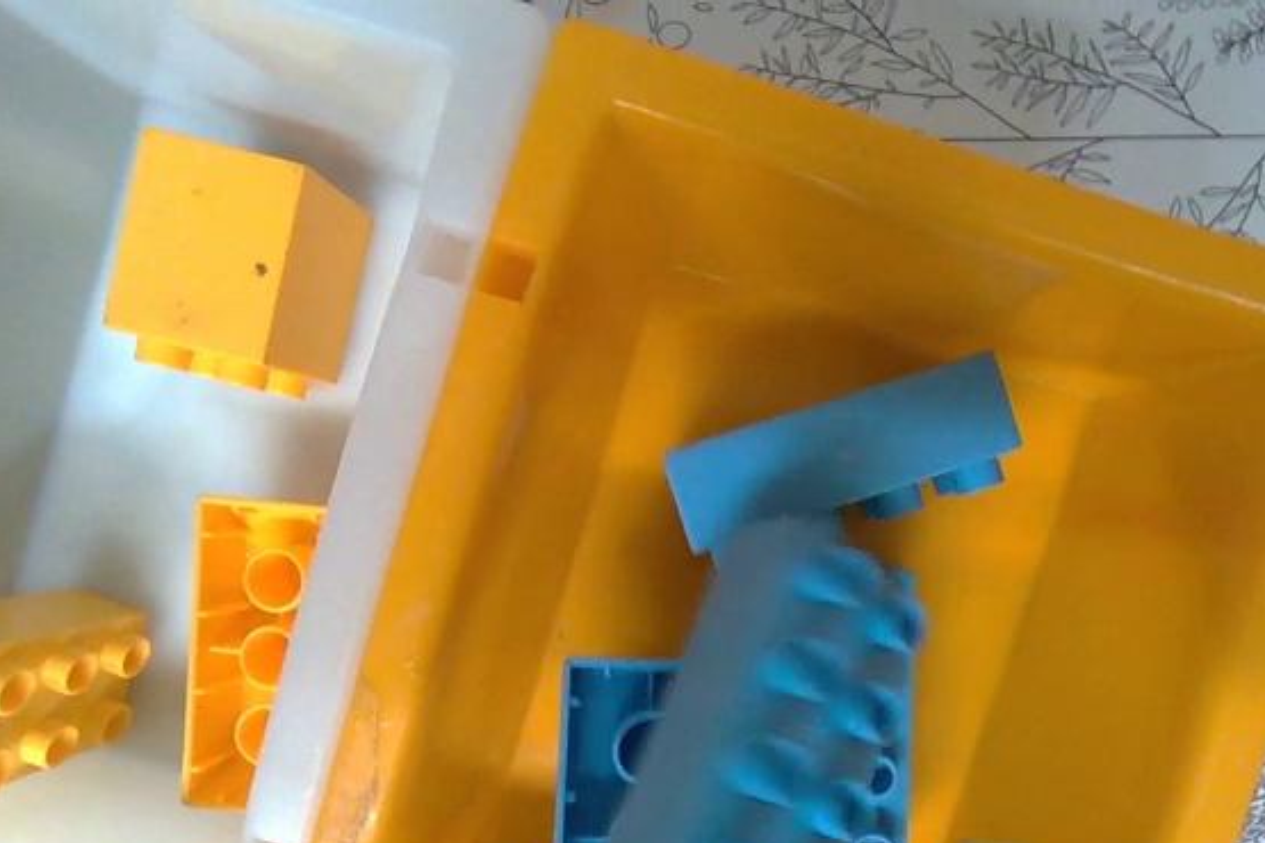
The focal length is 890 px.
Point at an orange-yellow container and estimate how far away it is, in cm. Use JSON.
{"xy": [1133, 502], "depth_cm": 17.1}
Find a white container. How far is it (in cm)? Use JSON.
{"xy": [425, 386], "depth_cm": 12.0}
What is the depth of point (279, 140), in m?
0.188
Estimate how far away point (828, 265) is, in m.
0.155
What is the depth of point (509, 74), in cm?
11.8
